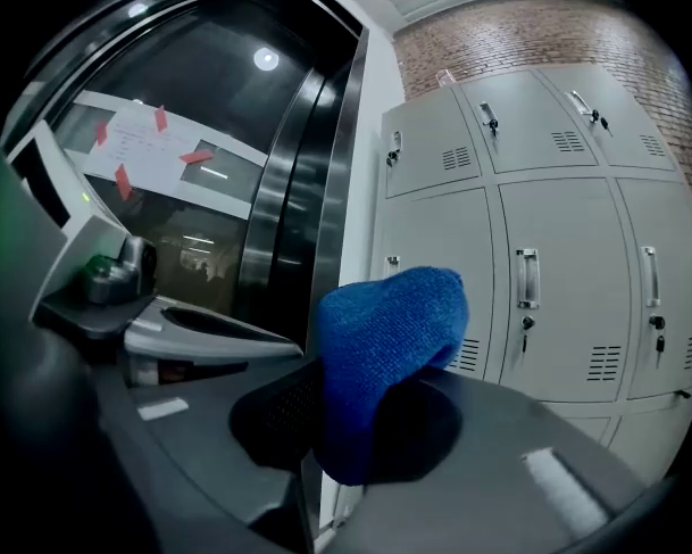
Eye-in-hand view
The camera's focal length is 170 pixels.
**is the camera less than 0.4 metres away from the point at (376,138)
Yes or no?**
No.

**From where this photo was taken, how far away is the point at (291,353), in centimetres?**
11 centimetres.

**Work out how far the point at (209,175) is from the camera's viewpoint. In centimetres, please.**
36 centimetres.

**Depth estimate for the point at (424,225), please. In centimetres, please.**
38 centimetres.

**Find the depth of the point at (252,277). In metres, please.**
0.46 metres.

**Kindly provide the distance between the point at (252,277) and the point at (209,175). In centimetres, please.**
32 centimetres.

